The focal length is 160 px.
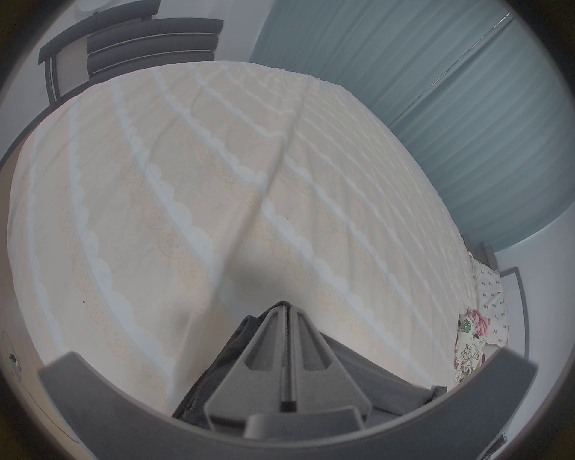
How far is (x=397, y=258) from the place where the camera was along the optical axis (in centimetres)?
22.2

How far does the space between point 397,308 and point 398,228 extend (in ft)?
0.491

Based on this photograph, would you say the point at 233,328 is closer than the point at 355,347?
Yes

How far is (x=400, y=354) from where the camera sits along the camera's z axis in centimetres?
15.2

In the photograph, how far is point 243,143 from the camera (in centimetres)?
17.5

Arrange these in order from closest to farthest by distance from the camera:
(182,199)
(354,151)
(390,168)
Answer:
(182,199) < (354,151) < (390,168)

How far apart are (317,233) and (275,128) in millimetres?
174

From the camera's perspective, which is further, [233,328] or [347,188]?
[347,188]

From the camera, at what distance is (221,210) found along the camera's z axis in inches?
5.10

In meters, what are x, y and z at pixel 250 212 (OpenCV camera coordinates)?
(-0.033, -0.016, 0.139)

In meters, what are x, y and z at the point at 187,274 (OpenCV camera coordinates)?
(-0.072, 0.032, 0.099)

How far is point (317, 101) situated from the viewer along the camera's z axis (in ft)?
1.222

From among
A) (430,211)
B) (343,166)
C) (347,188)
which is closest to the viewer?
(347,188)

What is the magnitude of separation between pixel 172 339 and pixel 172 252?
0.204 ft

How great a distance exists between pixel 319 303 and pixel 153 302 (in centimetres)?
13.5

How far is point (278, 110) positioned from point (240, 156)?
162 millimetres

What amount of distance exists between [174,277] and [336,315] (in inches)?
5.67

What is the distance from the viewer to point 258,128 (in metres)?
0.201

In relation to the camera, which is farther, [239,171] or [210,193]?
[239,171]

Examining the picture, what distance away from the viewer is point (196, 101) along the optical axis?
0.174m

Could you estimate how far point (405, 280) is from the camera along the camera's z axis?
0.211 meters

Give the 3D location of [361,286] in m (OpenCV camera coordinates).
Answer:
(0.087, 0.065, 0.166)

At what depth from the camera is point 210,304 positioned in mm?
97
